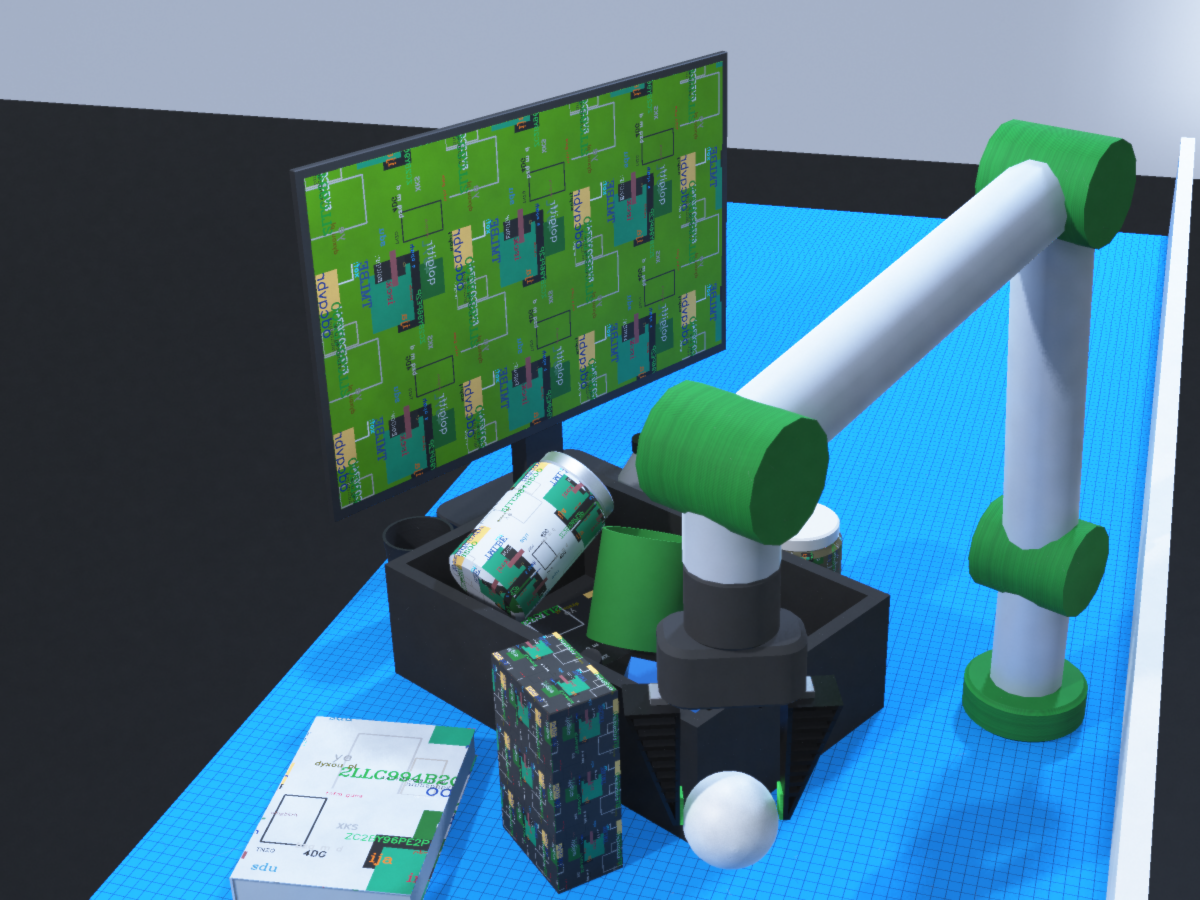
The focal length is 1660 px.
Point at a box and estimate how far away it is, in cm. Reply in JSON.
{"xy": [558, 760], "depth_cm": 124.6}
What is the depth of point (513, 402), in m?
1.770
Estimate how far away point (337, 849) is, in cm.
131.3
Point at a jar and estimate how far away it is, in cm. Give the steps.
Pixel: (532, 535)
Endpoints: (476, 599), (591, 471)
Span in the image = sqrt((591 - 476)^2 + (599 - 471)^2) = 172 px
Physical span ≈ 15.6 cm
Depth = focal length * physical span / span in the image = 1660 * 15.6 / 172 = 150.6 cm
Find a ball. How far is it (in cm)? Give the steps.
Pixel: (730, 820)
Endpoints: (731, 771), (731, 869)
Span in the image = 869 - 771 = 98 px
Physical span ≈ 6.6 cm
Depth = focal length * physical span / span in the image = 1660 * 6.6 / 98 = 111.8 cm
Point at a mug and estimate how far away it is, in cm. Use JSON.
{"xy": [635, 586], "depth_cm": 148.8}
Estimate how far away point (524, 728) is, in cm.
127.5
